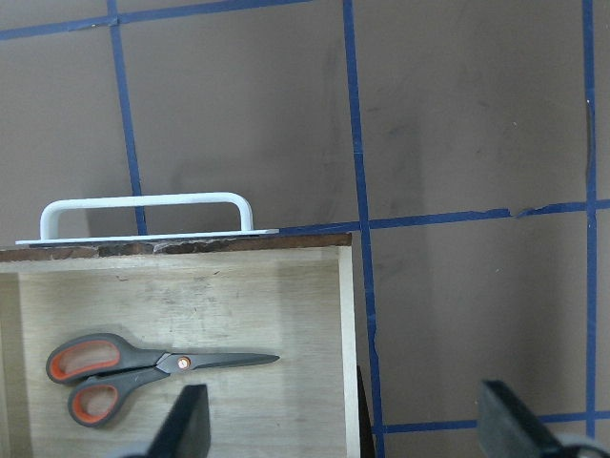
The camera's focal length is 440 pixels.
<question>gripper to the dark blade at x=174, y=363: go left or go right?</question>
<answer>left</answer>
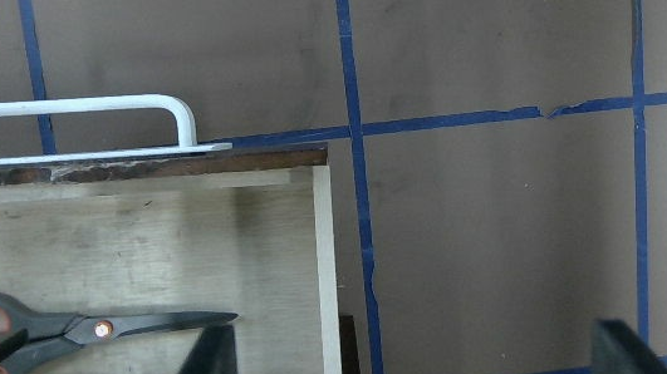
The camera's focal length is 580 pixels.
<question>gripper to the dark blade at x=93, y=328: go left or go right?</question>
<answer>left</answer>
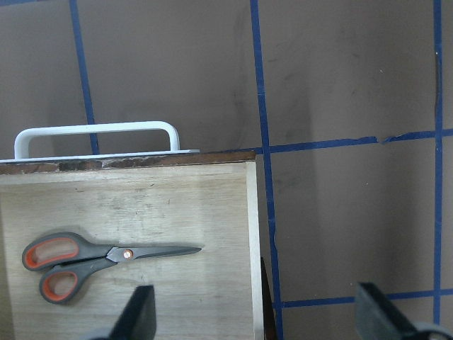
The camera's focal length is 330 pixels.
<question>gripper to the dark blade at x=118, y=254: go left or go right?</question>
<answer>left</answer>
